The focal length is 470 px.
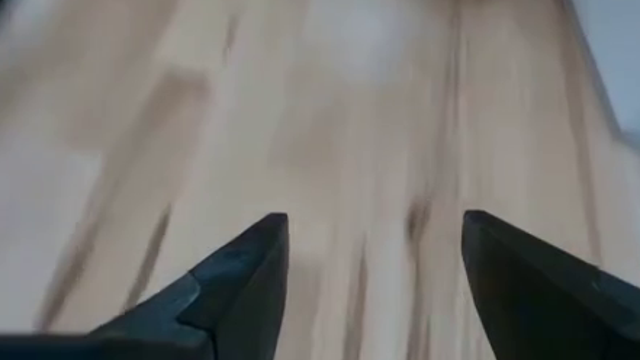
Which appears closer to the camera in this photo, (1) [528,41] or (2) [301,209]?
(2) [301,209]

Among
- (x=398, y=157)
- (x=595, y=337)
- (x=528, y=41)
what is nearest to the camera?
(x=595, y=337)

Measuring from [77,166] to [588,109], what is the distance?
14.70 inches

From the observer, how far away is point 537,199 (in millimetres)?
323

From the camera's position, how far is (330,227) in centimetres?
27.9

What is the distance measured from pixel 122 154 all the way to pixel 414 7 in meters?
0.258

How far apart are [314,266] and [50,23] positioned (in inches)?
8.76

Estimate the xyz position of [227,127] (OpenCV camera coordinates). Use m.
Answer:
(-0.057, -0.033, 0.291)

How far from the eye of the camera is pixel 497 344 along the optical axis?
89mm

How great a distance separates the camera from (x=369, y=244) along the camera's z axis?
0.917ft

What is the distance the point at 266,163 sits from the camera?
28.7 cm

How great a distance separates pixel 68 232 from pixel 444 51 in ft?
0.950

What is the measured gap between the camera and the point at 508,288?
8.5 centimetres

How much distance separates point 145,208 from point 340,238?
109mm

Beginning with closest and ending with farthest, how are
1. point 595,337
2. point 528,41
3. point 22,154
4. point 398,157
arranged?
point 595,337
point 22,154
point 398,157
point 528,41

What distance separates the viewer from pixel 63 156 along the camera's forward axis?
0.259 m

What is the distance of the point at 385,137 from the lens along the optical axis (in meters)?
0.317

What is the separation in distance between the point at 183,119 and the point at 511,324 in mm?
241

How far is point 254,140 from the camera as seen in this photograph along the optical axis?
0.959 ft

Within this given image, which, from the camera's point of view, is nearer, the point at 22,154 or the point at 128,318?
the point at 128,318

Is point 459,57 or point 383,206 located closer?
point 383,206

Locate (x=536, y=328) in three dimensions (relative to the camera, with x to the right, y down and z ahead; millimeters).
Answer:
(35, 24, 77)

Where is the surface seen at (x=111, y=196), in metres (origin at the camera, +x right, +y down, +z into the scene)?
(-0.112, 0.009, 0.256)
